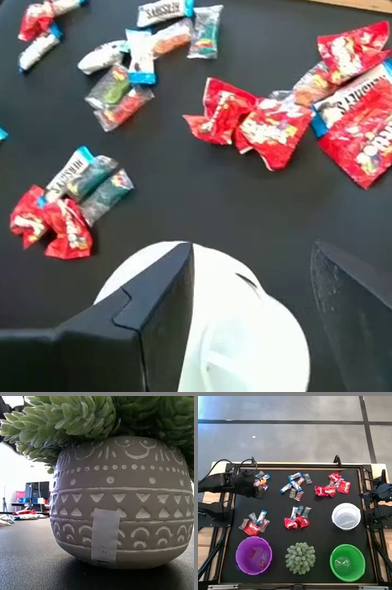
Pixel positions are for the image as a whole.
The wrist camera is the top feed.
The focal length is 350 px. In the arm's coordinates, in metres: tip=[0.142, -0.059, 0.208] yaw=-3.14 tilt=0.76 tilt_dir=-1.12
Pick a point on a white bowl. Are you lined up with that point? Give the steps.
White bowl: at (234, 337)
Where the gripper would land if it went straight down: (335, 289)
Offset right in the image ~ -0.090 m
Offset up in the image ~ -0.042 m
Image right, in the arm's axes = (cos(yaw), sin(yaw)) = (cos(-3.14), sin(-3.14)) = (-1.000, -0.002)
Image up, in the arm's axes = (-sin(yaw), cos(yaw)) = (0.002, -1.000)
Move = offset right * image right + offset up * image up = -0.090 * (-1.000, -0.002) + (-0.042) * (0.002, -1.000) = (0.090, 0.042) m
Target = tip + move = (0.142, -0.059) + (0.090, 0.042) = (0.232, -0.017) m
Length of the move = sqrt(0.090**2 + 0.042**2) = 0.099 m
Lined up (within 0.02 m)? 0.099 >= 0.02, so no
